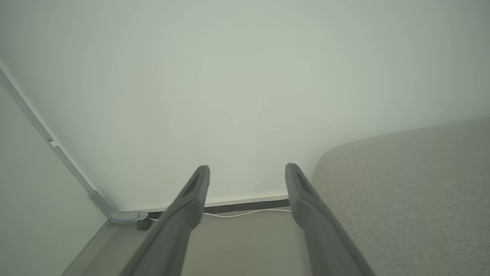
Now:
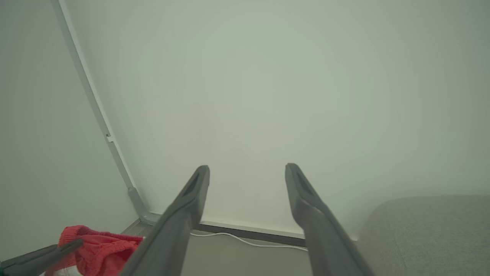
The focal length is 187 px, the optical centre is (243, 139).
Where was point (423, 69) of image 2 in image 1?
[345, 31]
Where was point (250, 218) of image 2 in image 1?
[219, 194]
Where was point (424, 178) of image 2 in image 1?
[358, 128]
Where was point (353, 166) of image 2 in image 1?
[300, 127]
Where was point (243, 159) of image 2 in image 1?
[202, 139]
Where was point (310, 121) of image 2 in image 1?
[257, 92]
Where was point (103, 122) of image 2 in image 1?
[42, 127]
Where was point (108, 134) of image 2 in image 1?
[50, 139]
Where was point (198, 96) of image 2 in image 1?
[143, 83]
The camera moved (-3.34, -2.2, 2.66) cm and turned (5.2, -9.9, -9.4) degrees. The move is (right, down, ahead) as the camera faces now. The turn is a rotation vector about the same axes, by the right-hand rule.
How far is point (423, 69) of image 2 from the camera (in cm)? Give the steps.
Same point in image 1: (345, 31)
Lens distortion: too large to triangulate
Depth by eye: about 38.8 cm
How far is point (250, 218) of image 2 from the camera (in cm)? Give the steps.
Same point in image 1: (219, 194)
Lens distortion: small
Corrected for the turn = (219, 194) rotated by (-5.2, 9.9, 9.4) degrees = (241, 210)
Parallax in x = 241 - 250 = -9 px, too small to triangulate
Depth by eye: about 75.1 cm
